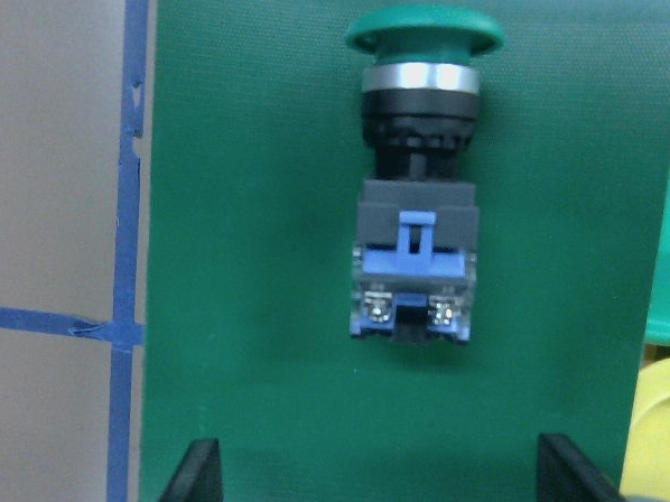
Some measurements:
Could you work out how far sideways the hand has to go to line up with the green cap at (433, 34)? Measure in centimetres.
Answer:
1.1 cm right
